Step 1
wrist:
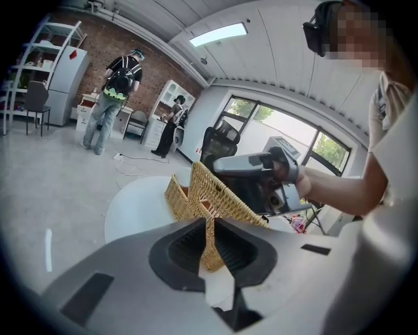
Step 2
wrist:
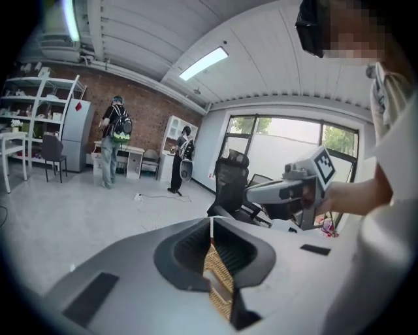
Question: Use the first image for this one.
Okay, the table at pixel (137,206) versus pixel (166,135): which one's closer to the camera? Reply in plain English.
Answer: In the depth comparison of the table at pixel (137,206) and pixel (166,135), the closer one is the table at pixel (137,206).

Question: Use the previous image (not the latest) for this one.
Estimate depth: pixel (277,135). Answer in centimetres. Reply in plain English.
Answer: From the lens, pixel (277,135) is about 199 centimetres away.

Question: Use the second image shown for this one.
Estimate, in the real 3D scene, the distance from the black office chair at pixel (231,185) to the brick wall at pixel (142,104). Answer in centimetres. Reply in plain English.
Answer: Measured point to point, the black office chair at pixel (231,185) and the brick wall at pixel (142,104) are 308 centimetres apart.

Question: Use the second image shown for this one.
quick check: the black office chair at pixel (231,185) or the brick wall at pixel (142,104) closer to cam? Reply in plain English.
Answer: Of the brick wall at pixel (142,104) and the black office chair at pixel (231,185), the one nearer the lens is the black office chair.

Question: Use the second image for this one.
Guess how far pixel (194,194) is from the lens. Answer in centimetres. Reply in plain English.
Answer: In camera coordinates, pixel (194,194) has a depth of 245 centimetres.

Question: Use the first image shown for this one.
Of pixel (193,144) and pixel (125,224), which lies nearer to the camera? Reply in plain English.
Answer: Of pixel (193,144) and pixel (125,224), the lower depth value goes to pixel (125,224).

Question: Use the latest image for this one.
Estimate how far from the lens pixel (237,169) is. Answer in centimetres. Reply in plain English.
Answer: Measured from the camera, pixel (237,169) is 109 centimetres away.

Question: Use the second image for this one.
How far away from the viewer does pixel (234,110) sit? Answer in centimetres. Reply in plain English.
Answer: The distance between the lens and pixel (234,110) is 259 centimetres.

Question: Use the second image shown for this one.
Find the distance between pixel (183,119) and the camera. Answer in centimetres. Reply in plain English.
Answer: The camera sees pixel (183,119) at a depth of 310 centimetres.

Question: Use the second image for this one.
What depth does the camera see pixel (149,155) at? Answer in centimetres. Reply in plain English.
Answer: The camera sees pixel (149,155) at a depth of 262 centimetres.

